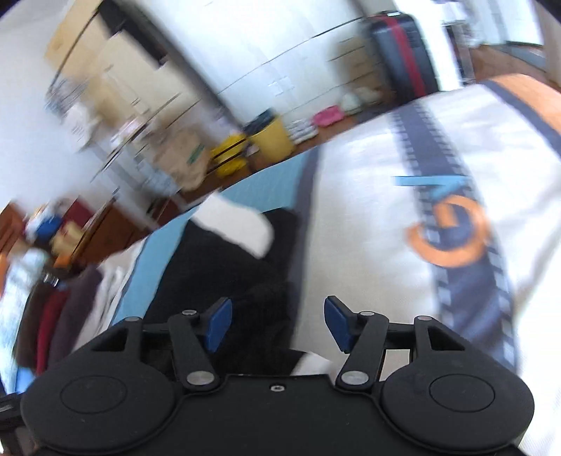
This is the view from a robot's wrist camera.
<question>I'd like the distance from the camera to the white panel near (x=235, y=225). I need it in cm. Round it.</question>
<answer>31</answer>
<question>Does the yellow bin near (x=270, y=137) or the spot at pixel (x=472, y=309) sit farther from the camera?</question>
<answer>yellow bin near (x=270, y=137)</answer>
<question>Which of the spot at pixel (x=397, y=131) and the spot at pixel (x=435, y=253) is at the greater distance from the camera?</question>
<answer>spot at pixel (x=397, y=131)</answer>
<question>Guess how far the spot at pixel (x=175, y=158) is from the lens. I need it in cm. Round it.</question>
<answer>142</answer>
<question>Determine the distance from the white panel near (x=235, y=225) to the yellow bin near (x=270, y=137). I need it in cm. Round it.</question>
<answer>117</answer>
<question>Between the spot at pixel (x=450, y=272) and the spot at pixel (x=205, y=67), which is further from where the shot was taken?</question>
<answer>spot at pixel (x=205, y=67)</answer>
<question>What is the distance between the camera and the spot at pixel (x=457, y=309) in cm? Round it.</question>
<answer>16</answer>
